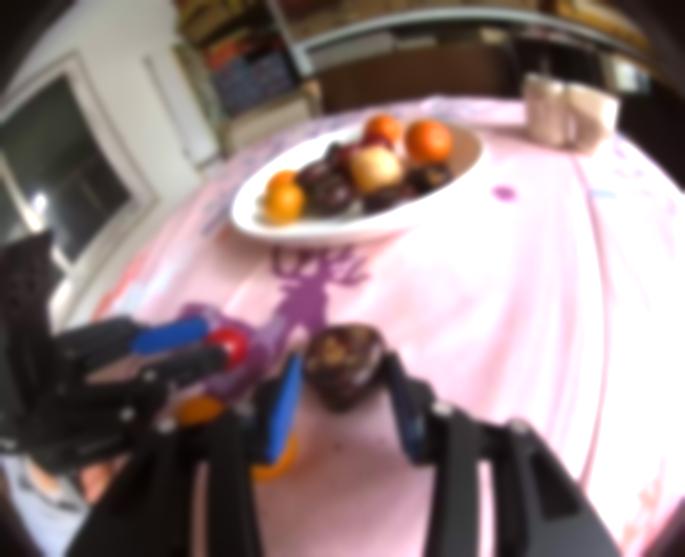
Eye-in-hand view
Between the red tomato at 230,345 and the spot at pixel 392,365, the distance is 9.6 centimetres.
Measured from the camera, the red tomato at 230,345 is 14.5 centimetres away.
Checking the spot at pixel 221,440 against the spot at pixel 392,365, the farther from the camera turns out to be the spot at pixel 392,365.
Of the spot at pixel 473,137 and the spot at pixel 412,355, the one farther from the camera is the spot at pixel 473,137.
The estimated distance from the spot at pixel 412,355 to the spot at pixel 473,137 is 21.4 centimetres.
